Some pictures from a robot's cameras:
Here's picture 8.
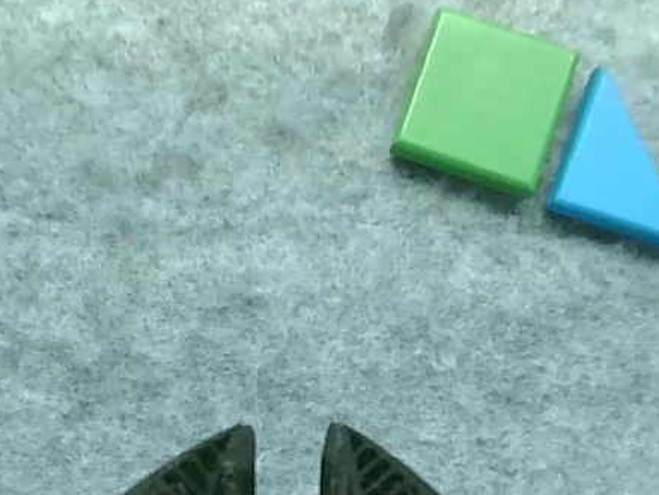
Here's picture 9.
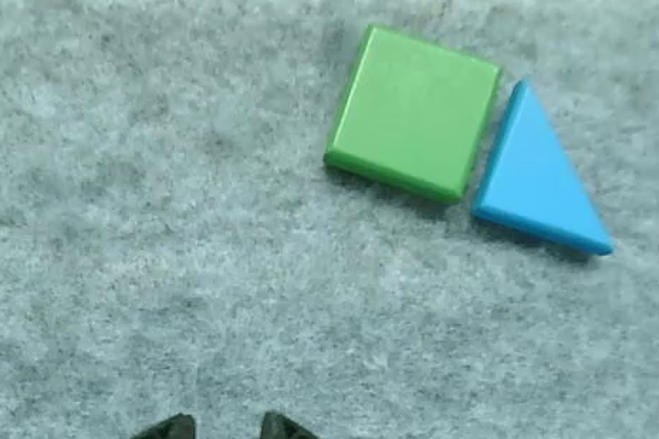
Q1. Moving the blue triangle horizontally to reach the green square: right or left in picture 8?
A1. left

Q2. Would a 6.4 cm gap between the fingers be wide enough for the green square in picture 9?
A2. Yes.

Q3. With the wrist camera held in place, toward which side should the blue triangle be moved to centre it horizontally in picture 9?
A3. left

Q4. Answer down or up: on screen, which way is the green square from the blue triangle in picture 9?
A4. up

